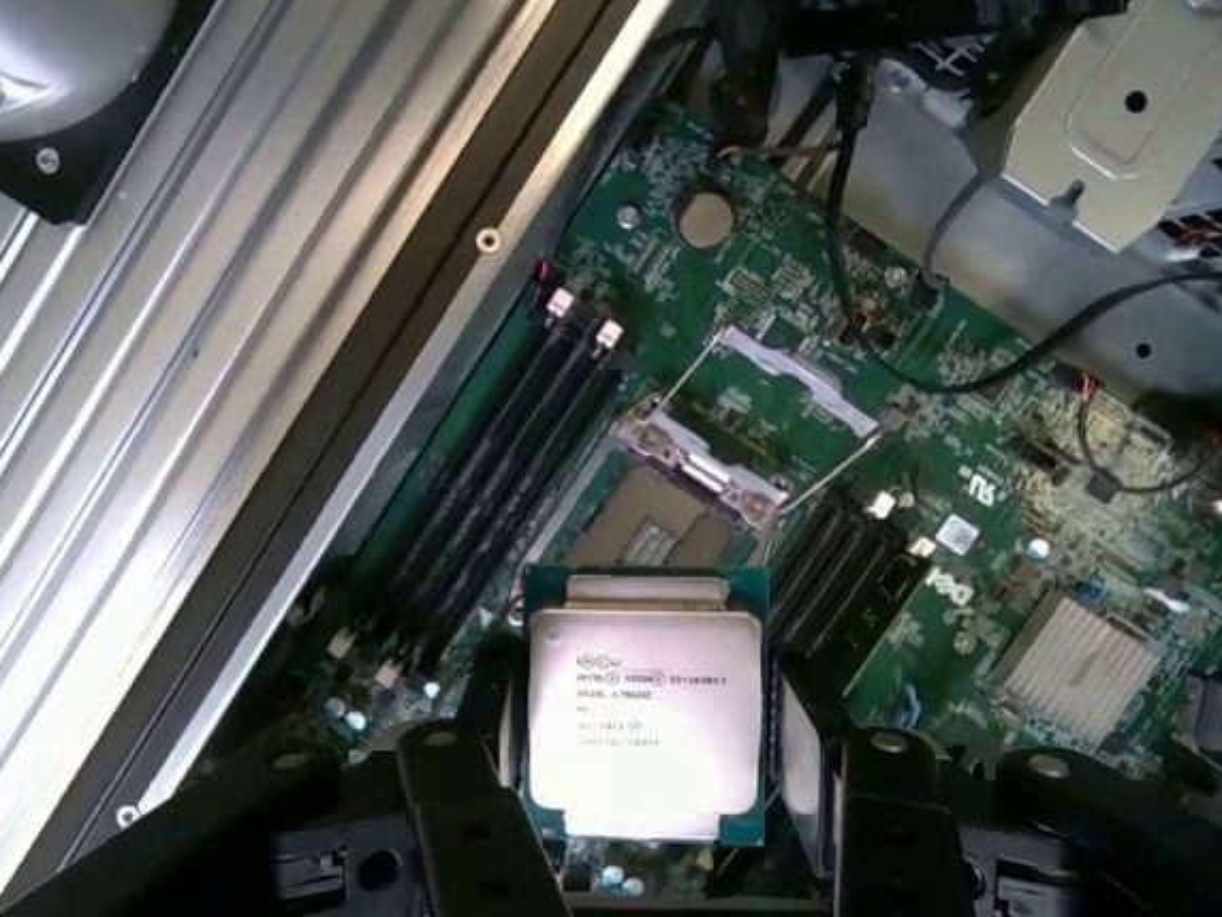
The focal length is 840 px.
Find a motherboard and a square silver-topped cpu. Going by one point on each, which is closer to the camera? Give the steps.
Motherboard: at (906, 494), depth ≈ 31.2 cm
Square silver-topped cpu: at (646, 697), depth ≈ 14.3 cm
Depths: 14.3 < 31.2
Answer: square silver-topped cpu
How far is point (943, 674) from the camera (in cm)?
32.0
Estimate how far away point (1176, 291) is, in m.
0.322
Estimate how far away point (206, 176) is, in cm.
33.6
